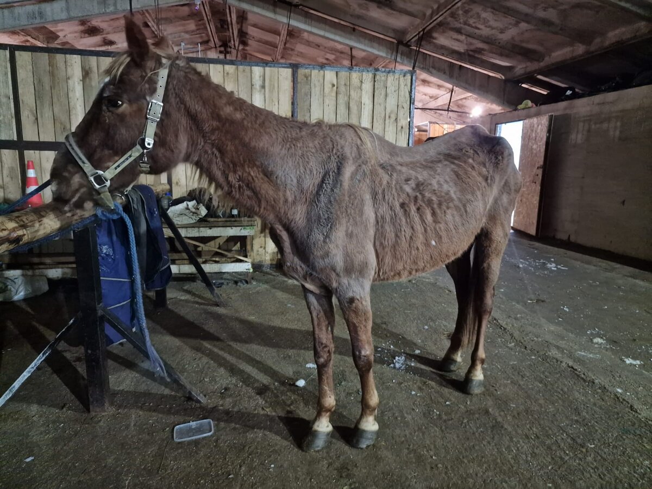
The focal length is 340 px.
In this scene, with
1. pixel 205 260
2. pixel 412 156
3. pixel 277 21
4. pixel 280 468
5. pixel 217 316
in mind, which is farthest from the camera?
pixel 277 21

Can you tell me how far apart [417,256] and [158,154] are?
151 centimetres

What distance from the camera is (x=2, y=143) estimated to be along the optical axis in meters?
4.40

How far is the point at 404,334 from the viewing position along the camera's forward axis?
331cm

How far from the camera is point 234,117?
5.50 ft

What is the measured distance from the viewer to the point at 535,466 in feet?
5.92

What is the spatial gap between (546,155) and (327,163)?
8.15 meters

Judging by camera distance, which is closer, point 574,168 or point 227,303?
point 227,303

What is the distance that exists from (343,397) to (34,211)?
2.08 metres

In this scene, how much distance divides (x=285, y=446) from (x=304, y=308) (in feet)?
6.60

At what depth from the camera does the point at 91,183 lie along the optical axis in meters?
1.59

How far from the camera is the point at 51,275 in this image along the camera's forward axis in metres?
4.48

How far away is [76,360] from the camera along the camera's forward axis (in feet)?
9.20

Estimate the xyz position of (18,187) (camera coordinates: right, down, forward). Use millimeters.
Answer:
(-4096, -764, 4543)

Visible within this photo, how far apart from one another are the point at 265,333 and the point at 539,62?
26.3ft

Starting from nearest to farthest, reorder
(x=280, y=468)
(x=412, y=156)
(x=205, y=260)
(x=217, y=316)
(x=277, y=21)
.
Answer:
(x=280, y=468), (x=412, y=156), (x=217, y=316), (x=205, y=260), (x=277, y=21)

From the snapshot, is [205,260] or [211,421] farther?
[205,260]

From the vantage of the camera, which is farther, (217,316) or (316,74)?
(316,74)

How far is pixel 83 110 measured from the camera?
455 cm

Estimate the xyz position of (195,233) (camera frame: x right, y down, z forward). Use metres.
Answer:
(-1.64, -0.13, 4.30)

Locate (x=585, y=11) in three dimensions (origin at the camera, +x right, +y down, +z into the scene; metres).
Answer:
(3.89, -3.50, 5.11)

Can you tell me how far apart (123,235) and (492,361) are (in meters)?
3.11

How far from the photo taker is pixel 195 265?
393cm
